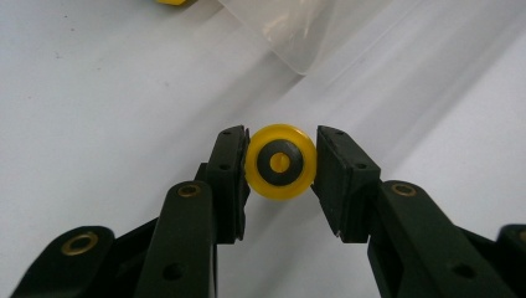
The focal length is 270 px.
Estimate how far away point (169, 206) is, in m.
0.06
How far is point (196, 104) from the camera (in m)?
0.15
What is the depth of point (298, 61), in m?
0.15
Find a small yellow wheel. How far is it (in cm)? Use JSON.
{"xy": [279, 163], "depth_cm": 9.4}
